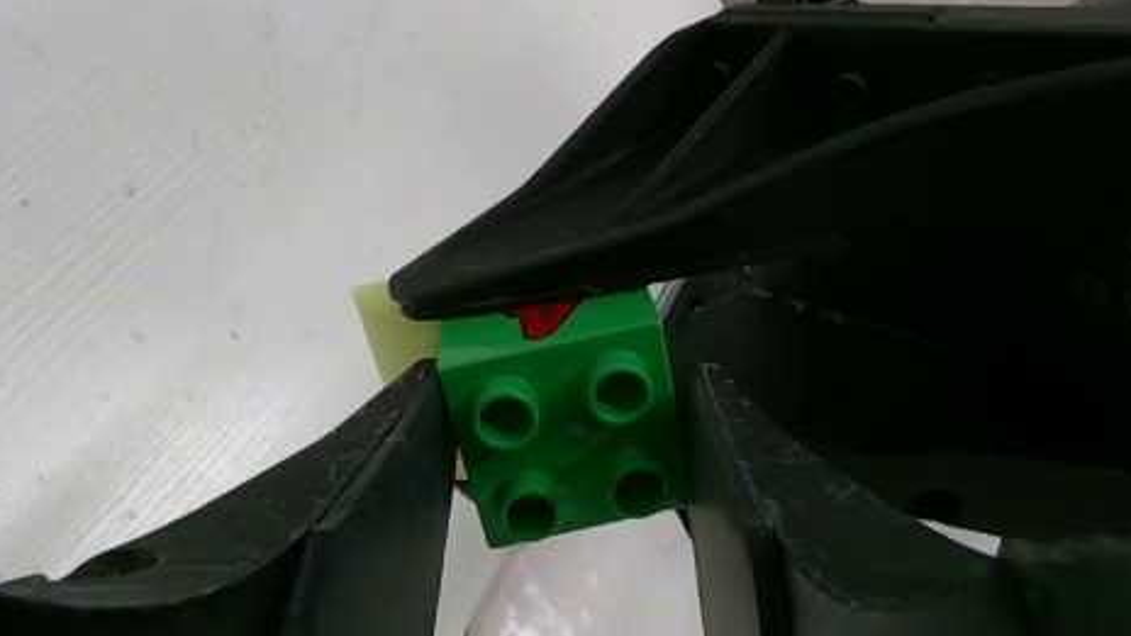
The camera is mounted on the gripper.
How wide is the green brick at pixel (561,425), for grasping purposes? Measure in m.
0.032 m
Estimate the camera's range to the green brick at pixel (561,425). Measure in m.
0.135 m
